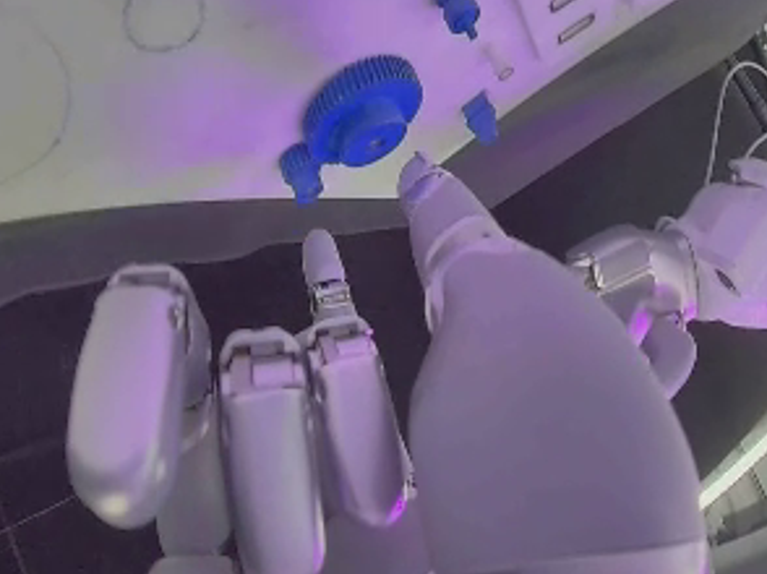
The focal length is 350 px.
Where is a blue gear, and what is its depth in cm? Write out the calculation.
Position in the image: (361, 116)
Edges: (316, 159), (410, 65)
Apparent span = √((410 - 316)² + (159 - 65)²) = 133 px
Actual span ≈ 5.8 cm
Distance = focal length × actual span / apparent span = 350 × 5.8 / 133 = 15.3 cm
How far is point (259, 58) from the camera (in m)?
0.109
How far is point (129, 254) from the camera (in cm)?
16.2
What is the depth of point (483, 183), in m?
0.488
